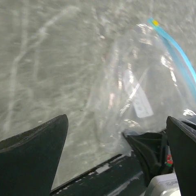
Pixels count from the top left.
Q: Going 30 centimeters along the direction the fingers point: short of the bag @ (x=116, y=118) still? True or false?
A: False
